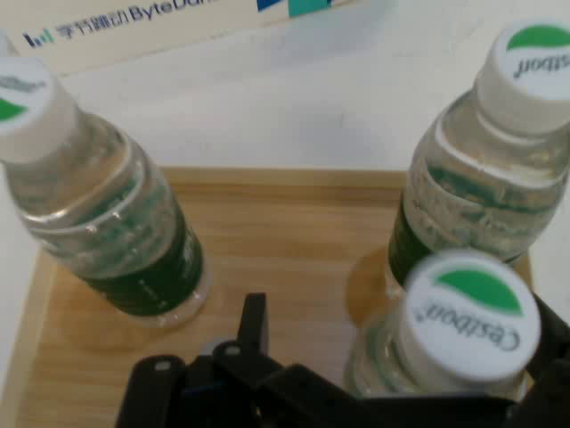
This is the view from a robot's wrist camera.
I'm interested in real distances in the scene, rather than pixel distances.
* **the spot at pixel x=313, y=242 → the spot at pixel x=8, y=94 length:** 21.1 centimetres
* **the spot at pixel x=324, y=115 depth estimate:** 38.8 centimetres
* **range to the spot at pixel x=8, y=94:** 17.0 centimetres
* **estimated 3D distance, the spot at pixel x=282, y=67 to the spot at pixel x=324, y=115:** 5.5 centimetres
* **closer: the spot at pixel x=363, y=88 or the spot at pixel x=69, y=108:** The spot at pixel x=69, y=108
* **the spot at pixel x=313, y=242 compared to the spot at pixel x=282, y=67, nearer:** The spot at pixel x=313, y=242
